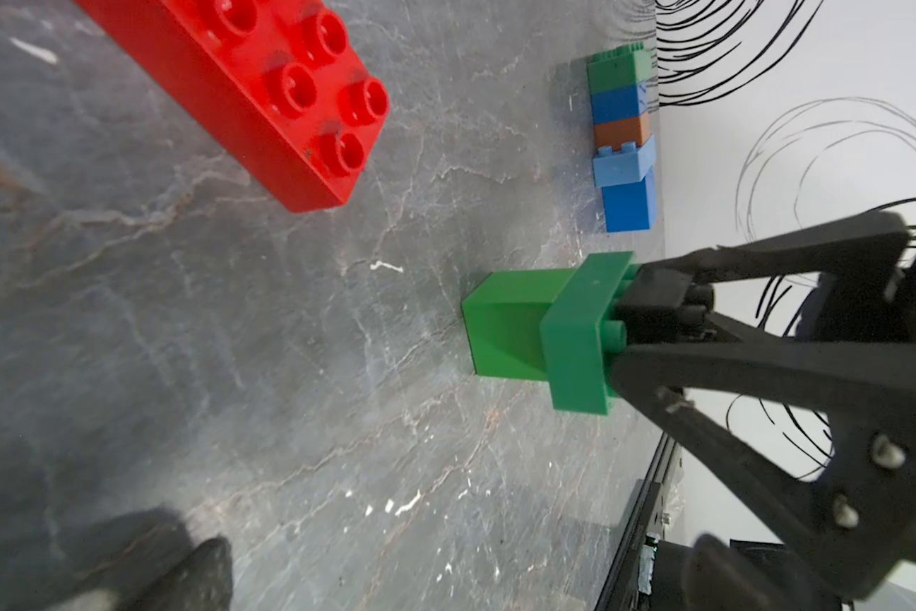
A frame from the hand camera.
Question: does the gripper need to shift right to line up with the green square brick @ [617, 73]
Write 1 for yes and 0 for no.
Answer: 1

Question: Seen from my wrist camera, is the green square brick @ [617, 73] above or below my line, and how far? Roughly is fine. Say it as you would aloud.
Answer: Sixty-five millimetres up

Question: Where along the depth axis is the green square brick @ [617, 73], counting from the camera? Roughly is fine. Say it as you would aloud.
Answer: Three hundred twenty-four millimetres

